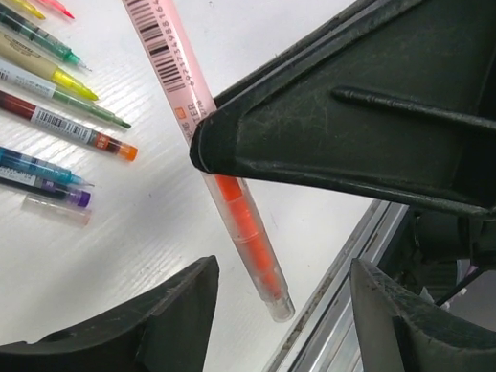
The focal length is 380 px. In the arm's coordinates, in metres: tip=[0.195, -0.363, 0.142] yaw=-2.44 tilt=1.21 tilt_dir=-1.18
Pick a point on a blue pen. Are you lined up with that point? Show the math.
Blue pen: pixel (3, 157)
Spot straight below the gripper: (164, 279)
Error right in the image ≈ -0.094 m
Error up in the image ≈ 0.060 m
Image right, in the arm's axes = (cos(yaw), sin(yaw)) = (cos(-2.44), sin(-2.44)) = (-0.764, -0.645)
Image up, in the arm's axes = (-sin(yaw), cos(yaw)) = (0.645, -0.764)
Move = error right × image right + error up × image up = -0.094 × (-0.764, -0.645) + 0.060 × (0.645, -0.764) = (0.111, 0.015) m
Target = tip + move = (0.195, -0.363) + (0.111, 0.015) = (0.306, -0.348) m
Length of the move = √(0.111² + 0.015²) = 0.112 m
Lined up (within 0.02 m)? 0.112 ≥ 0.02, so no
